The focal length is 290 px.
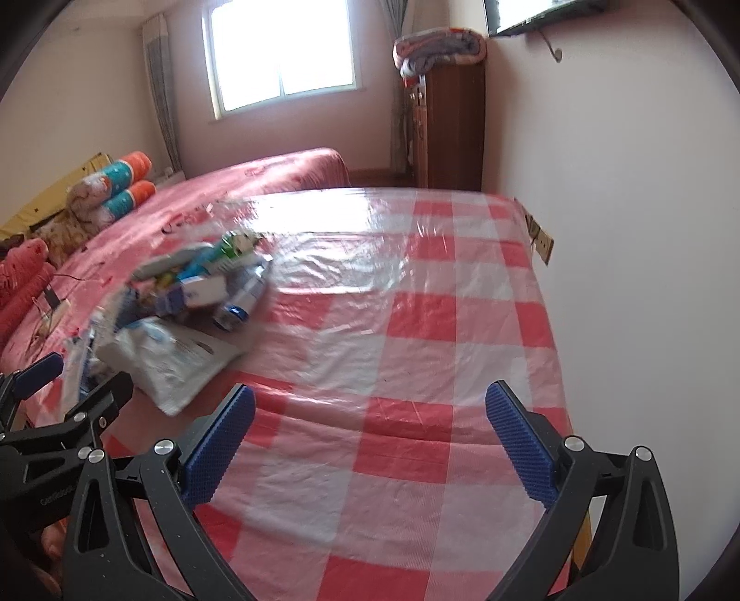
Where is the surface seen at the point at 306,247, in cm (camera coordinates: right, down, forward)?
(-8.3, -7.4, 34.8)

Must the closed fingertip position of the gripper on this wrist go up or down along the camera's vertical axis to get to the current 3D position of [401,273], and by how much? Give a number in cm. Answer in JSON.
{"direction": "up", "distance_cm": 7.0}

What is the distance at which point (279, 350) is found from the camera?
22.9cm

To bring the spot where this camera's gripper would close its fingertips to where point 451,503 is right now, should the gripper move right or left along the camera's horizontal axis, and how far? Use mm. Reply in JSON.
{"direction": "right", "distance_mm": 44}

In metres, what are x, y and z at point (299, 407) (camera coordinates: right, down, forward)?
(-0.052, 0.072, 0.188)

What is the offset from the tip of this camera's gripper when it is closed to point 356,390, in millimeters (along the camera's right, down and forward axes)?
(-13, 23, 67)

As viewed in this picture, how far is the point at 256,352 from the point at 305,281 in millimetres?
98

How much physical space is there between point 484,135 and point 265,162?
1210 millimetres

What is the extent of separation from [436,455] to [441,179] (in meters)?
1.51

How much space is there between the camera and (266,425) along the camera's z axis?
0.18 meters

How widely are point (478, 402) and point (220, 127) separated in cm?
305.8

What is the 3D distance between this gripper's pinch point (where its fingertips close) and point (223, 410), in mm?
69

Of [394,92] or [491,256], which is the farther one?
[394,92]

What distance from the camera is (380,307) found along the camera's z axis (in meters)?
0.26

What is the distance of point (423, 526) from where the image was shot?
122 millimetres

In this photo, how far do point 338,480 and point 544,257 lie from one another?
0.91 m

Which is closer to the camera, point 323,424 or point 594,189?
point 323,424

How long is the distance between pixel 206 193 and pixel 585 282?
4.830 feet

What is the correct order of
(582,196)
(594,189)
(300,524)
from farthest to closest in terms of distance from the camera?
(582,196) > (594,189) > (300,524)

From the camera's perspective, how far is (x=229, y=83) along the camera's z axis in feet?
6.16

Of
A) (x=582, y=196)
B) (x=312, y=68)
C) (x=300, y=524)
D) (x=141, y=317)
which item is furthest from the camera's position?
(x=312, y=68)

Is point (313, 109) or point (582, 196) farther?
point (313, 109)

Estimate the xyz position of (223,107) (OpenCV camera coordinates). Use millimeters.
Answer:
(-1493, -1979, 2036)

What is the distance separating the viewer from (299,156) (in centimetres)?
134.5

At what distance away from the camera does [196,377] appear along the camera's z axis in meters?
0.18

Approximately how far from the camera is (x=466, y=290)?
263 millimetres

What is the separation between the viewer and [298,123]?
2114mm
